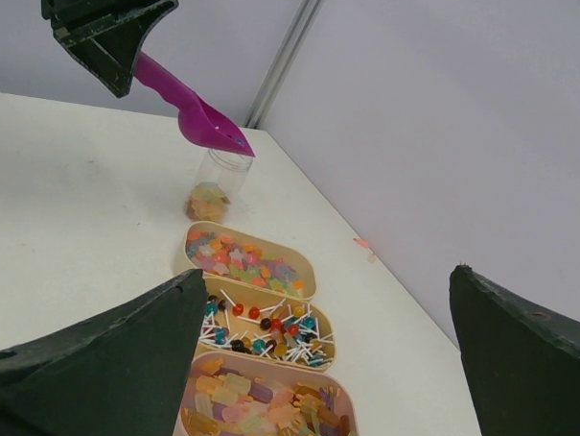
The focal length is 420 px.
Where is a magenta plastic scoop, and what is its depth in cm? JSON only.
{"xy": [209, 130], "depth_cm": 46.4}
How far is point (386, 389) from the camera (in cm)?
56.2
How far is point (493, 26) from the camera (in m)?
0.655
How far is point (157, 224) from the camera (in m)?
0.573
